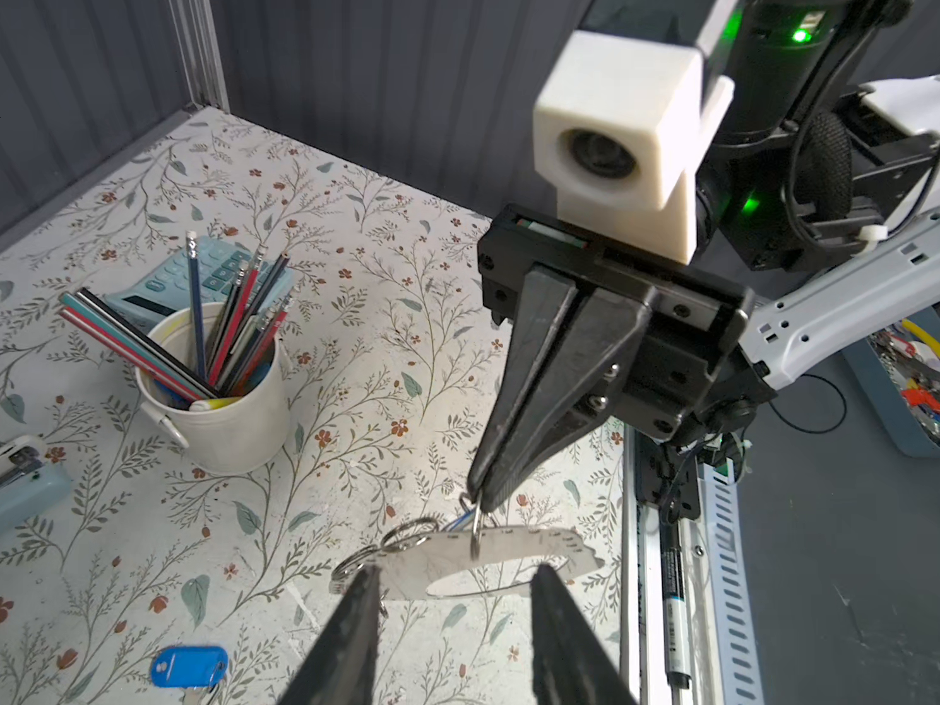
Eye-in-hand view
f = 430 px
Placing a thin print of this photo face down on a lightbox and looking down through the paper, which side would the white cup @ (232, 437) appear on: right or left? Right
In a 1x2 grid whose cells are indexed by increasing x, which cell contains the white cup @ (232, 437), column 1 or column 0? Column 0
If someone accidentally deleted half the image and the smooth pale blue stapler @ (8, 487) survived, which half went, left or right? Right
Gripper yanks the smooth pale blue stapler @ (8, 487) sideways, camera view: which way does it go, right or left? Right
